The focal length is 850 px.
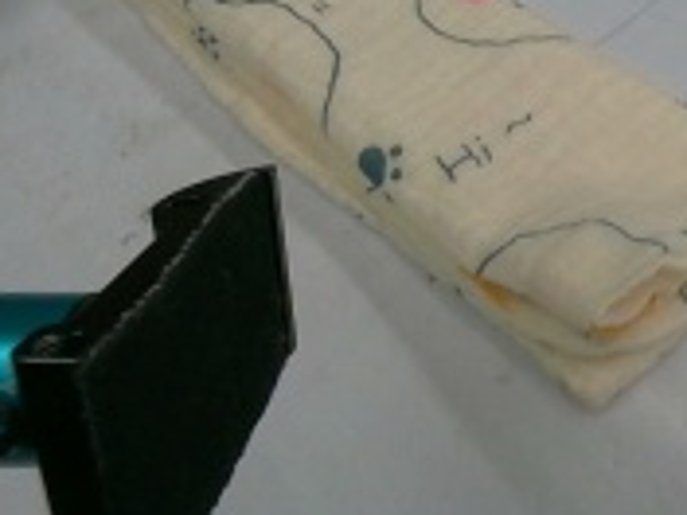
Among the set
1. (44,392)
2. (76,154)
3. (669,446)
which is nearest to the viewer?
(44,392)

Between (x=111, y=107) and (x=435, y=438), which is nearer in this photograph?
(x=435, y=438)

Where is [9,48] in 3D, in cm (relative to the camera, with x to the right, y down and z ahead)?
(-10.7, -7.0, 30.5)

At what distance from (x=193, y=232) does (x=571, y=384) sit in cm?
10.9

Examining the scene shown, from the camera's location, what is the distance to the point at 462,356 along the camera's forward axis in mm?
190

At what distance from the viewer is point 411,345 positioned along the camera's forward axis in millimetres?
196

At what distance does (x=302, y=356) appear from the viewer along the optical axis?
203 millimetres

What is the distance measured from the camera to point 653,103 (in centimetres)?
18.7

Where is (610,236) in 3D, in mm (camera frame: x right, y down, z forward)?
(51, -4, 156)

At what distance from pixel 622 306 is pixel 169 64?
17.6 cm

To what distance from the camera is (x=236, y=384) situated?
93 millimetres

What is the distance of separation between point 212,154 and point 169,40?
51 mm

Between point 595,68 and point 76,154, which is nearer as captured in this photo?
point 595,68

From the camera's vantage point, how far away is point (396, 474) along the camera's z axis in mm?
181

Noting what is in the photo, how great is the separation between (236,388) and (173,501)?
0.014m

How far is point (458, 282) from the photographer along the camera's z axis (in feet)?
0.629

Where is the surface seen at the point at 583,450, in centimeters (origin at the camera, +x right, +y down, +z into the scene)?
(4.9, 3.9, 17.0)

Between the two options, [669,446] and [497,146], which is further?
[497,146]

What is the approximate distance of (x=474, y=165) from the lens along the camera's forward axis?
7.34 inches

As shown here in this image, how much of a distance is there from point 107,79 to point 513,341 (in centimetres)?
16.2

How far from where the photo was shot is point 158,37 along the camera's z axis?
0.938ft

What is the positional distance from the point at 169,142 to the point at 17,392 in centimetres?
19.1

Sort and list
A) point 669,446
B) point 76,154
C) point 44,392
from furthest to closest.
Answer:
1. point 76,154
2. point 669,446
3. point 44,392
